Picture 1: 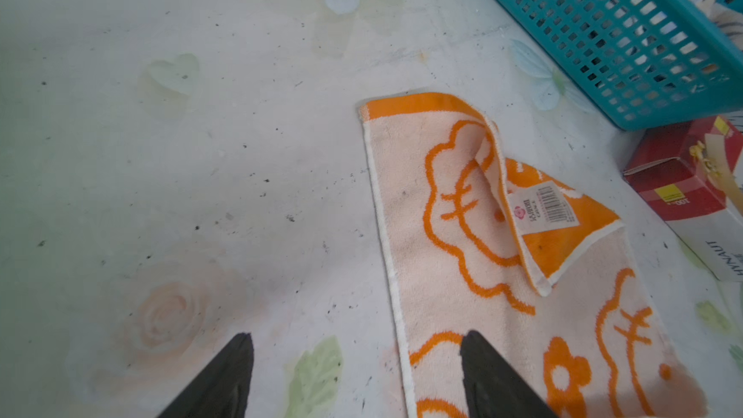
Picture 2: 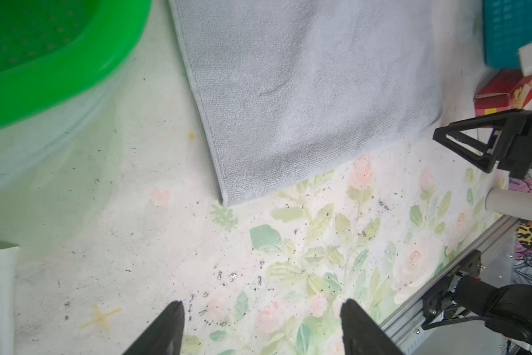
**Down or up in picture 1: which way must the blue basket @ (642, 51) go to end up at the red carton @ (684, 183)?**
Down

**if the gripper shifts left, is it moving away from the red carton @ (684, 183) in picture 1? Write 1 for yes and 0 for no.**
1

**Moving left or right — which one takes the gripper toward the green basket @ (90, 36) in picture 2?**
Left

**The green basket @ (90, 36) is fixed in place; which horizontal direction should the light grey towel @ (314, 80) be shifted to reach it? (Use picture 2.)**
Left

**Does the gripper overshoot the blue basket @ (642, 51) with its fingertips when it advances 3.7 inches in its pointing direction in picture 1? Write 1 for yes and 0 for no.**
0

